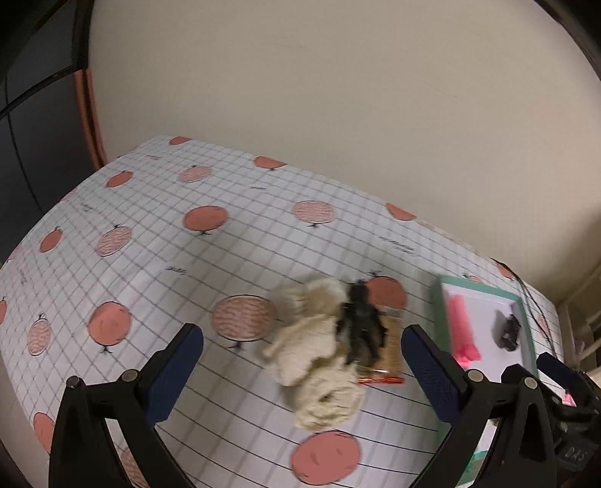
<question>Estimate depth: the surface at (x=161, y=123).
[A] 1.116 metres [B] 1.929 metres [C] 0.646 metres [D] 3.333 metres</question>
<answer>C</answer>
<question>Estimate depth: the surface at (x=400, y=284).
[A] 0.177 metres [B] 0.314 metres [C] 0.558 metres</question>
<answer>B</answer>
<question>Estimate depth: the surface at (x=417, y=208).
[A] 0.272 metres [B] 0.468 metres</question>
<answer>B</answer>
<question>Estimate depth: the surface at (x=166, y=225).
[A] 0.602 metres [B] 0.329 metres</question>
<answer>B</answer>
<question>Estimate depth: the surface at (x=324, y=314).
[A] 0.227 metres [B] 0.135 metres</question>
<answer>A</answer>
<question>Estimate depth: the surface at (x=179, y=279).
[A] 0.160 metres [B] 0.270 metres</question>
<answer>B</answer>
